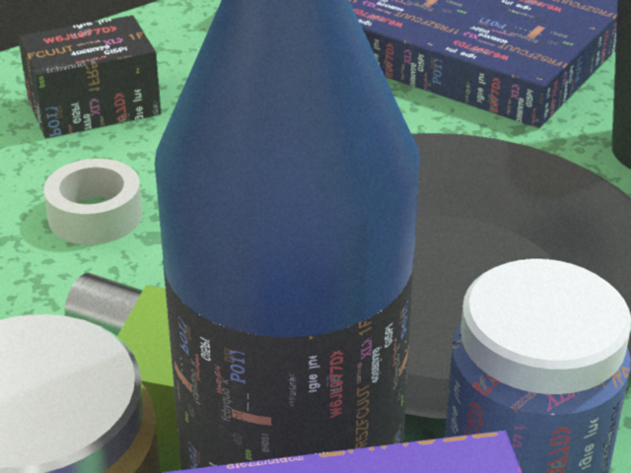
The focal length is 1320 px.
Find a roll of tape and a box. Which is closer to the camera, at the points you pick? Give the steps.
Roll of tape: pixel (93, 217), depth ≈ 63.9 cm
Box: pixel (90, 76), depth ≈ 71.1 cm
Compare the depths: 63.9 < 71.1
Closer to the camera: roll of tape
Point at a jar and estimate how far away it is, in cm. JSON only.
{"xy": [542, 365], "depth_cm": 42.0}
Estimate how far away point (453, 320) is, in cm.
59.8
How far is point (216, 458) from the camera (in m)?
0.413
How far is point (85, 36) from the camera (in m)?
0.729
